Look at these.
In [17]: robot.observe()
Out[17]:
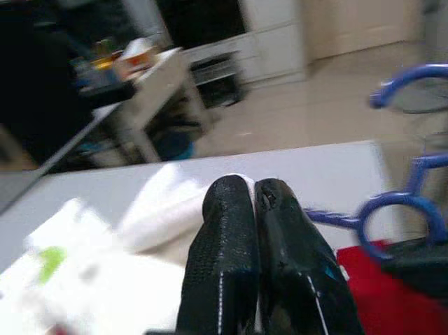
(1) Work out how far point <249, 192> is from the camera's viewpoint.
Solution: 3.3 inches.
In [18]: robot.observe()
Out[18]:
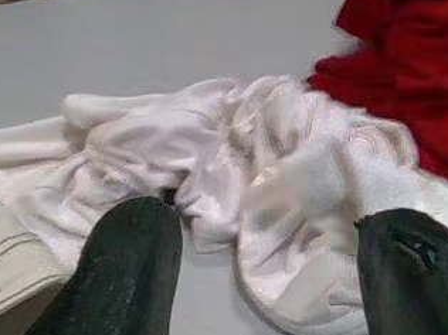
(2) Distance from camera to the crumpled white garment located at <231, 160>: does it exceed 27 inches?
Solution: no
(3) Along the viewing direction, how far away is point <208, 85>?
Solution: Point <208, 85> sits about 14.5 inches away.
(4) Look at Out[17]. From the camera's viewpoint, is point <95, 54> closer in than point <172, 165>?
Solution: no
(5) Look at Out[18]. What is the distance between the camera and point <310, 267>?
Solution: 9.8 inches, roughly.
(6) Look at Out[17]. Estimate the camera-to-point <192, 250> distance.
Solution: The camera is 2.5 inches from point <192, 250>.
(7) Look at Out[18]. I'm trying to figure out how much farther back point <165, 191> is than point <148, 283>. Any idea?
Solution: Approximately 9.7 inches.
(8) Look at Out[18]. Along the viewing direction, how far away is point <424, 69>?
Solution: Looks like 15.6 inches.
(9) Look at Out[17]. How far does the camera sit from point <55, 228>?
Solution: I'd say 19.3 inches.
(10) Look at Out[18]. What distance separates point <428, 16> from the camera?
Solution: Looks like 16.2 inches.
